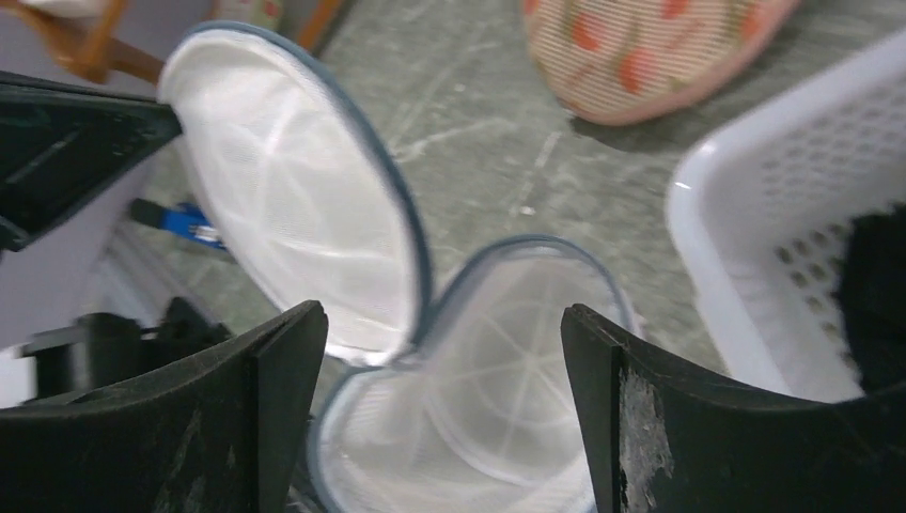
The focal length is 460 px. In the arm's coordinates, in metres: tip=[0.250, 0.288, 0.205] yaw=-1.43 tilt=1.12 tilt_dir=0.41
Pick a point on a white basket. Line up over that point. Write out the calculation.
White basket: pixel (800, 166)
Going straight down, the gripper lands at: (592, 327)
Error right in the image ≈ 0.119 m
Error up in the image ≈ 0.074 m
Image right, in the arm's axes = (cos(yaw), sin(yaw)) = (cos(-1.43), sin(-1.43)) = (0.140, -0.990)
Image up, in the arm's axes = (-sin(yaw), cos(yaw)) = (0.990, 0.140)
Move = error right * image right + error up * image up = 0.119 * (0.140, -0.990) + 0.074 * (0.990, 0.140) = (0.090, -0.107) m
Goal = tip + move = (0.250, 0.288) + (0.090, -0.107) = (0.340, 0.181) m
Length of the move = sqrt(0.090^2 + (-0.107)^2) = 0.140 m
Lined up before moving (within 0.02 m)? 0.140 >= 0.02, so no
